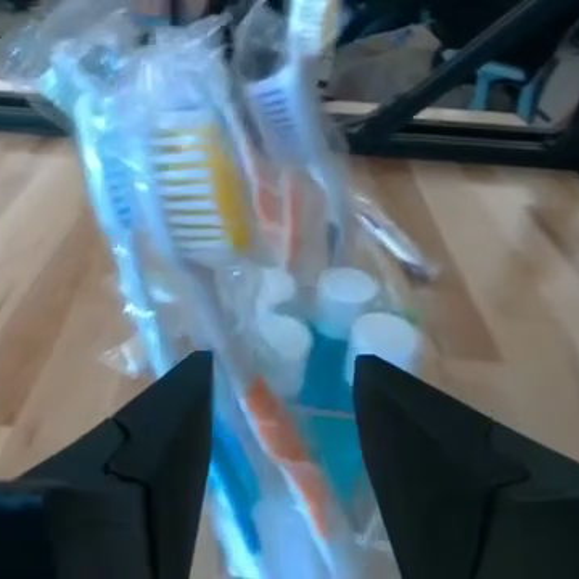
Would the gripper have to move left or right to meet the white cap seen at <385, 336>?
right
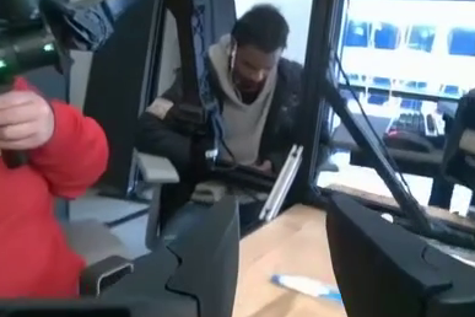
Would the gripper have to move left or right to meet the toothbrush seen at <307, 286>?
right
